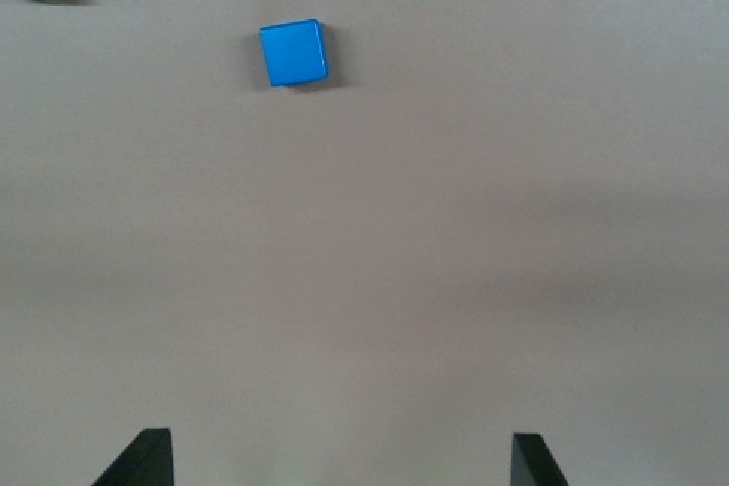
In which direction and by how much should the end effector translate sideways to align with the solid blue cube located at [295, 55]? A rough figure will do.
6 centimetres to the left, more or less.
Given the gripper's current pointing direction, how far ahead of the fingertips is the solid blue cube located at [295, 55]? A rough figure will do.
35 centimetres.
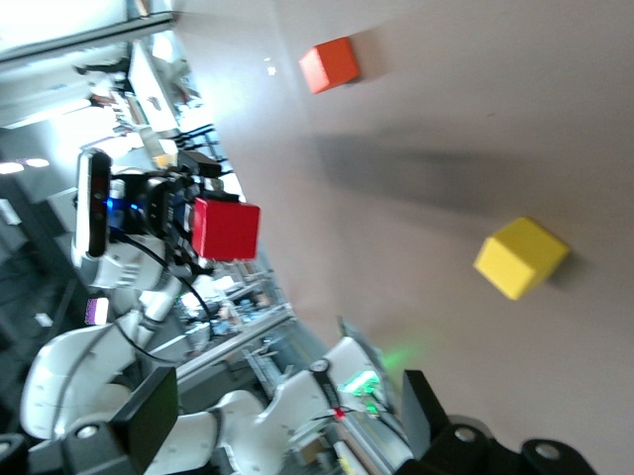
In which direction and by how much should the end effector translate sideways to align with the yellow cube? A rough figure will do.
19 centimetres to the right, more or less.
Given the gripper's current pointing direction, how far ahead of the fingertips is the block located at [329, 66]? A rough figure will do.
33 centimetres.
